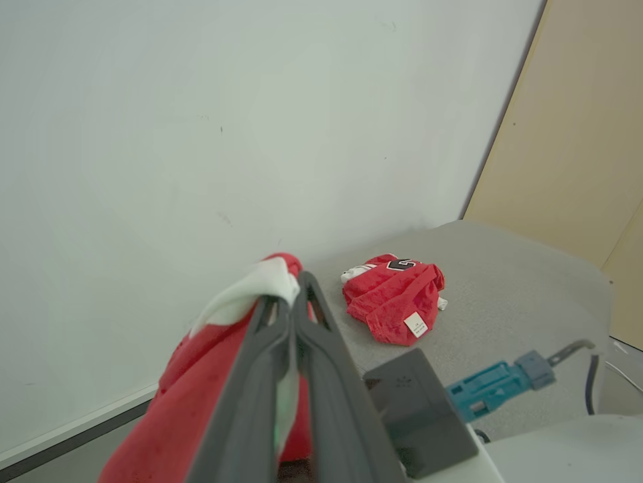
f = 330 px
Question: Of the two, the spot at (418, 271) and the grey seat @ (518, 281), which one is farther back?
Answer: grey seat @ (518, 281)

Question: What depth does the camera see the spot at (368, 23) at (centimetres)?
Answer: 72.7

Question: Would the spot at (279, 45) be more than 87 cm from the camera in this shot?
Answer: No.

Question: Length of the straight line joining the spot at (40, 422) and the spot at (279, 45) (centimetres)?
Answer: 79.8

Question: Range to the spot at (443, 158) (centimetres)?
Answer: 129.2

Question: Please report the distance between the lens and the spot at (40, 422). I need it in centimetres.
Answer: 49.3

